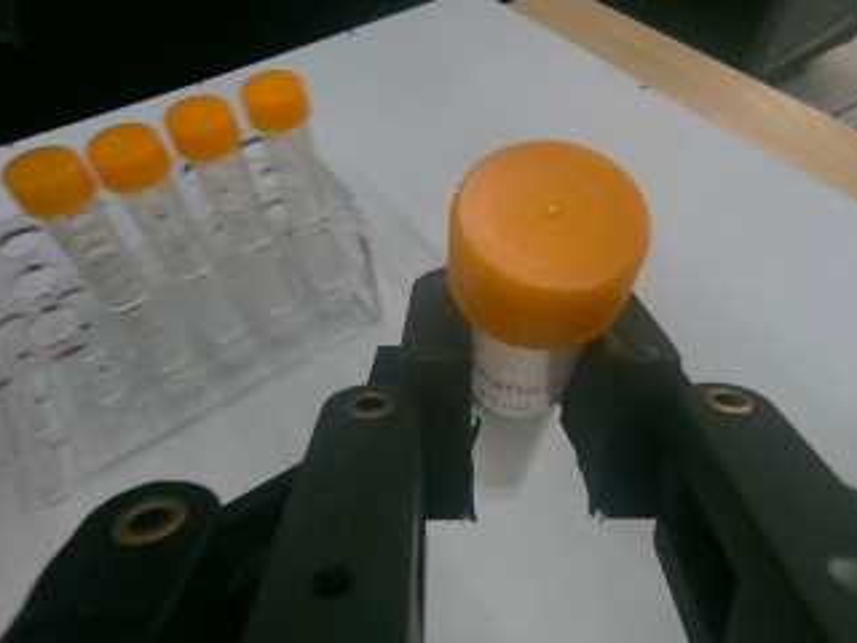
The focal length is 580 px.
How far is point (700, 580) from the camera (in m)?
0.069
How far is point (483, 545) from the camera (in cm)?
21.5
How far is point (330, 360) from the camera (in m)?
0.266
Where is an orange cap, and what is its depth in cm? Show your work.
Position in the image: (46, 178)
Opposite edges: (33, 151), (64, 213)
Apparent span = √((64 - 33)² + (213 - 151)²) = 69 px
Actual span ≈ 2.0 cm
Distance from the camera = focal length · actual span / apparent span = 580 · 2.0 / 69 = 16.8 cm
